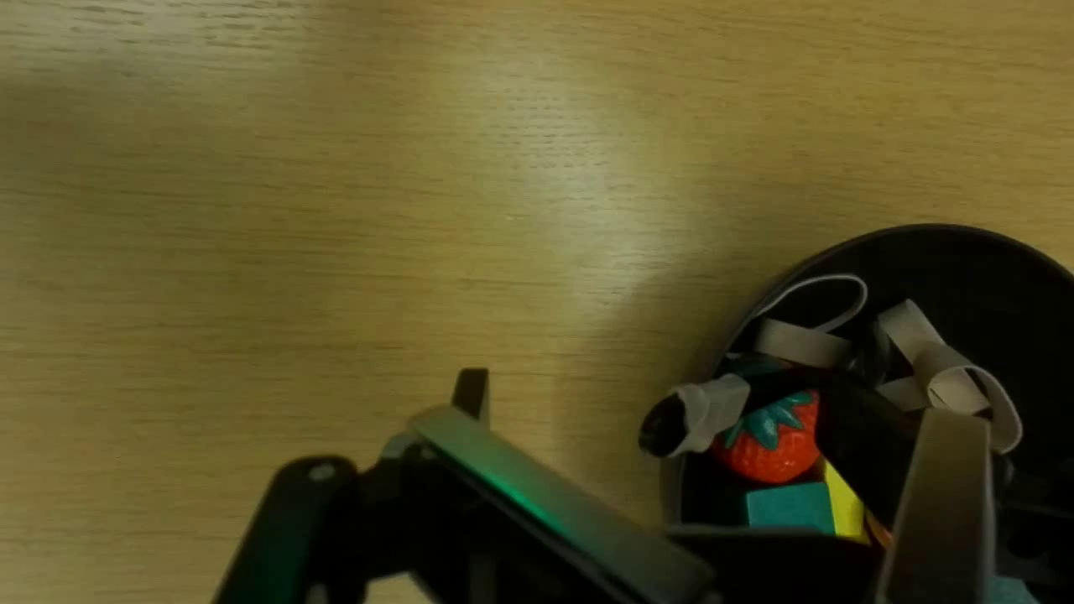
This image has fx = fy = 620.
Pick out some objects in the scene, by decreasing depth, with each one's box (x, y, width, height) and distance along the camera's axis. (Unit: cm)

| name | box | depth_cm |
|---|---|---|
| white ribbon | [753, 273, 270, 180] | 23.2 |
| black bowl | [661, 225, 413, 350] | 22.1 |
| teal block | [745, 482, 90, 53] | 21.9 |
| red toy strawberry | [711, 390, 109, 94] | 20.7 |

